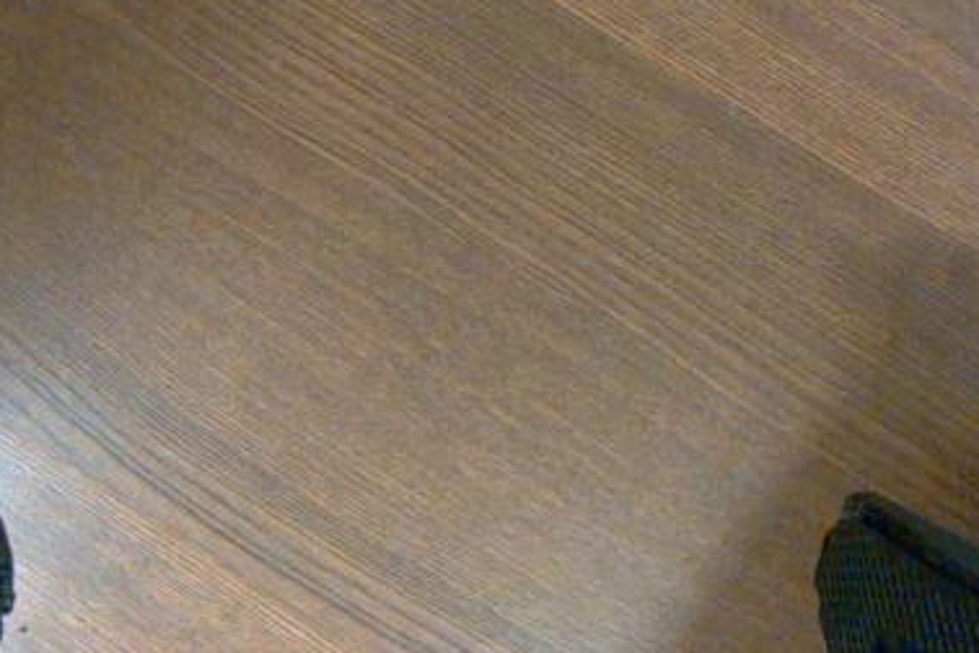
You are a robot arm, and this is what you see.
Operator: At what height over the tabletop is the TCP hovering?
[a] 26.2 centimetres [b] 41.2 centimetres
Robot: [a] 26.2 centimetres
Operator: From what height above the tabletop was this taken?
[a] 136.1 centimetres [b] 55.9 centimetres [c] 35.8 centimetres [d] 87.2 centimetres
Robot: [c] 35.8 centimetres
